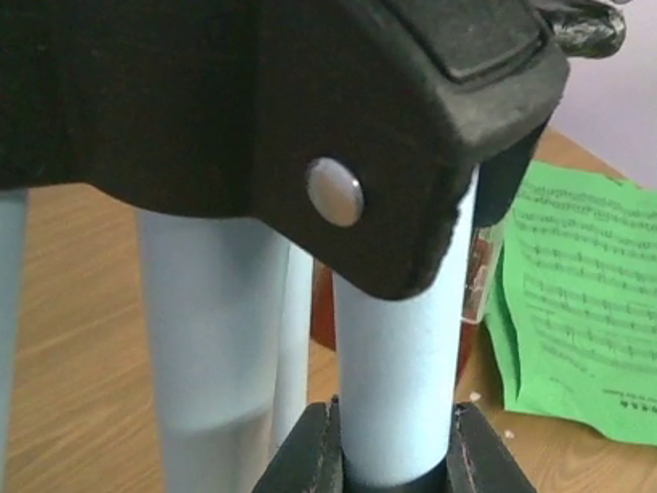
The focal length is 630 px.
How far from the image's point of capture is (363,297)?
0.06 metres

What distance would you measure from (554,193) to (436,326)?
55.2cm

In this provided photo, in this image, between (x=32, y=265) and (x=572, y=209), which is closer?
(x=32, y=265)

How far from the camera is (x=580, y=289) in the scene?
488mm

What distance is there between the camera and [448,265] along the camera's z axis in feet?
0.20

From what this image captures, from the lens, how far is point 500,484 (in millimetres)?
66

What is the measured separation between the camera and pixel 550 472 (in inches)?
14.85

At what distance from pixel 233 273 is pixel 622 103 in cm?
68.1

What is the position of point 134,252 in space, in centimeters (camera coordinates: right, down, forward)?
(-12.9, 0.4, 43.7)

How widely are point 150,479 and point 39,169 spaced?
30.6 cm

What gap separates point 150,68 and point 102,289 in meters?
0.38

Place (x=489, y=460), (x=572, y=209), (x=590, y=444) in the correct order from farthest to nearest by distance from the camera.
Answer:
(x=572, y=209) → (x=590, y=444) → (x=489, y=460)

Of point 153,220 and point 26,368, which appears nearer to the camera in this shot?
point 153,220

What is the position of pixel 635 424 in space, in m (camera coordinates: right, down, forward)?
(0.203, 0.118, 0.402)

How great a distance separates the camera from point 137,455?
1.134 feet

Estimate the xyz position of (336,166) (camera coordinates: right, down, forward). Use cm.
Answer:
(0.1, -0.7, 5.5)

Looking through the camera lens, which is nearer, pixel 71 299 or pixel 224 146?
pixel 224 146

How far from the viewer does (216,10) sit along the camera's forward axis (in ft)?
0.18

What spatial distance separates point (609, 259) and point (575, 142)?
0.773ft

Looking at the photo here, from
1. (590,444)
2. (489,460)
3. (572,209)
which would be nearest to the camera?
(489,460)

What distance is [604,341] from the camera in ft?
1.50

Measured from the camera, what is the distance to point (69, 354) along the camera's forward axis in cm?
37.8
